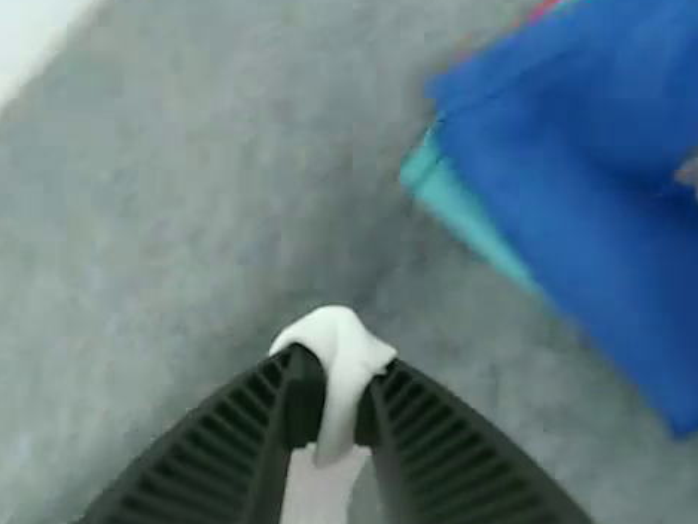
From the camera, how far is pixel x=261, y=322? Write numbers in words. Answer: eleven inches
Calculate the distance from pixel x=427, y=496 to the blue shirt at x=643, y=168. Write numbers in words. Answer: eight inches
What's the camera's distance to the blue shirt at x=643, y=168? Write numbers in words. Answer: ten inches
